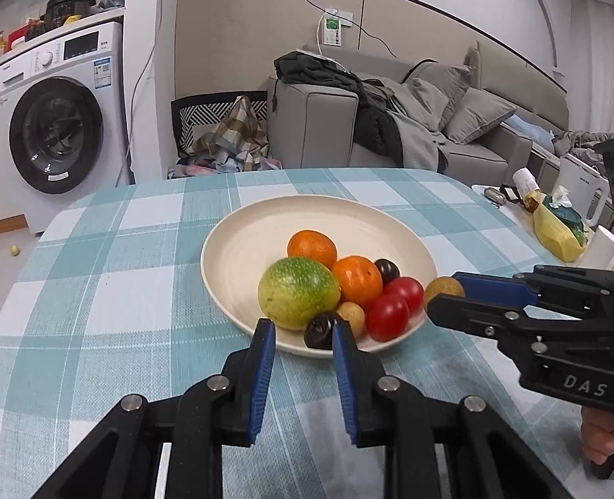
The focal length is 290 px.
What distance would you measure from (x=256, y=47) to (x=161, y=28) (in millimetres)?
836

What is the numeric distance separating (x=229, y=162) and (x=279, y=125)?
1.266 feet

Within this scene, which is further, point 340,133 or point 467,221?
point 340,133

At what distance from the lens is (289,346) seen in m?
0.186

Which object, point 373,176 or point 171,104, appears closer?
point 373,176

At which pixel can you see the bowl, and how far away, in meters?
(255, 241), 0.315 meters

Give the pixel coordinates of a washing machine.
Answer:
[61,129]

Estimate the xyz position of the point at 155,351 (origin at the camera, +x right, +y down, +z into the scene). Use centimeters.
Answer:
(-12.4, 8.3, 20.1)

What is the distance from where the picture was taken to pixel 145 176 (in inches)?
43.56

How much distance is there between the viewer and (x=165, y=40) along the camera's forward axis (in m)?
1.004

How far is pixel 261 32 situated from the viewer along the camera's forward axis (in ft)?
4.886

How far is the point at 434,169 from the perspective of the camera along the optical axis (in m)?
1.222

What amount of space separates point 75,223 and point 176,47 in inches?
67.41

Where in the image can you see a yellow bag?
(554,232)

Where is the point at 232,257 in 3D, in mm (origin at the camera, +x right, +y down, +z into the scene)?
(-77, 8, 290)

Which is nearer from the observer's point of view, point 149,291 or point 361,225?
point 149,291

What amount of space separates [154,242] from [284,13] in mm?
1939

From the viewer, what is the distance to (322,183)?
1.568 ft

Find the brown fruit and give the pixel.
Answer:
(443, 288)

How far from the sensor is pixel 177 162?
1576mm

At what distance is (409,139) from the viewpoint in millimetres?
1150
